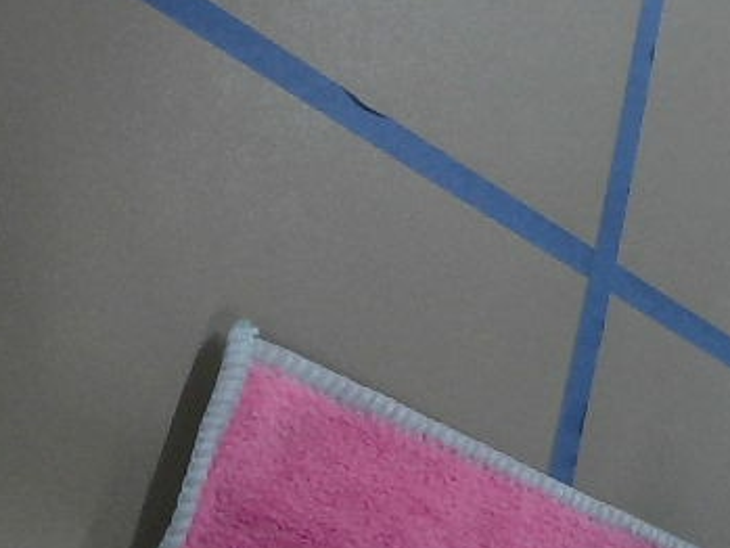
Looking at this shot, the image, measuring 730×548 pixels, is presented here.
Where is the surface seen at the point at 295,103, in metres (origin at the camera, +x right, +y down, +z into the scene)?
(-0.018, -0.045, 0.251)

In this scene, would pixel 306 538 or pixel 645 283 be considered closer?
pixel 306 538

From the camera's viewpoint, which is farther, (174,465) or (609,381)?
(609,381)

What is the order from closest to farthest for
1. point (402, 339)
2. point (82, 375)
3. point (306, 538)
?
point (82, 375)
point (306, 538)
point (402, 339)

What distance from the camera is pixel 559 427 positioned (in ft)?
0.951

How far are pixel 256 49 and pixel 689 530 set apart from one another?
20.1cm

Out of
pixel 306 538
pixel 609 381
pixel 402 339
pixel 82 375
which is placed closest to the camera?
pixel 82 375

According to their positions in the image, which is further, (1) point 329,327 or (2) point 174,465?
(1) point 329,327

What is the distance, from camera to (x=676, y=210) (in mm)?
335

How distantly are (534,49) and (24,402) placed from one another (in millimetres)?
189

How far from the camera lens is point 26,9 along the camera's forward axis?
0.698 feet

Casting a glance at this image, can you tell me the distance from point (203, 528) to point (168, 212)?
0.072 meters

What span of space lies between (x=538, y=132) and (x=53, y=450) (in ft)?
0.570

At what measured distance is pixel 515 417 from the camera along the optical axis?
280 mm

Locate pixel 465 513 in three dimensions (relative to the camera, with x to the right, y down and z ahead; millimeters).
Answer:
(26, 63, 261)

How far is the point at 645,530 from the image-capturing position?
29.9 cm

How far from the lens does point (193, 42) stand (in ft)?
0.775

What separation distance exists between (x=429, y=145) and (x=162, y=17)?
0.085 meters

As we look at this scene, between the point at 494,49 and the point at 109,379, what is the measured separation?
156 mm

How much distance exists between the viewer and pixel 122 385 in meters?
0.215

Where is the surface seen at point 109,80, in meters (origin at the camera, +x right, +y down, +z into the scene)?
(-0.060, -0.045, 0.222)

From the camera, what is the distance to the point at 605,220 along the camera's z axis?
0.314 m

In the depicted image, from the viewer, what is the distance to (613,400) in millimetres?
304
